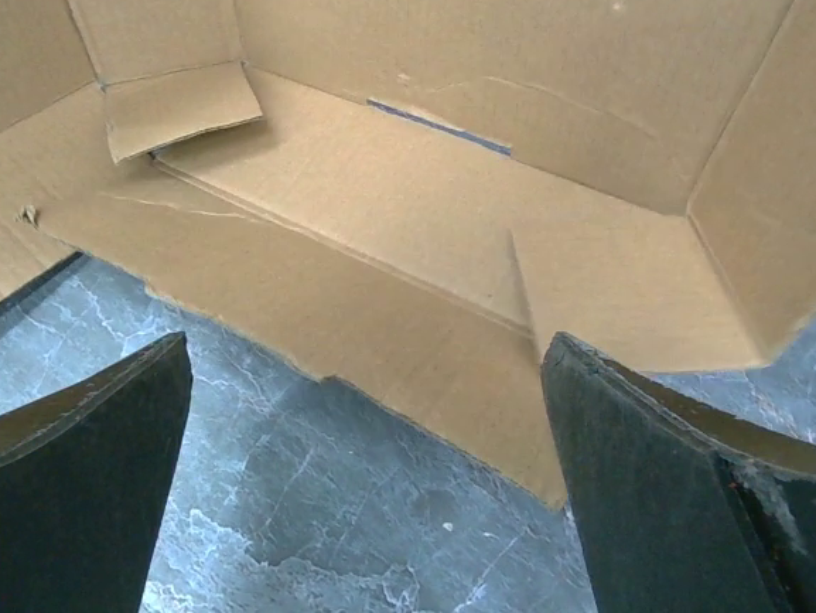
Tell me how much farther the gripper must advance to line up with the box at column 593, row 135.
around 9.4 centimetres
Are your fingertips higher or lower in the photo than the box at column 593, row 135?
lower
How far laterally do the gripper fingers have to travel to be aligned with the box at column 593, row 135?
8.0 centimetres right
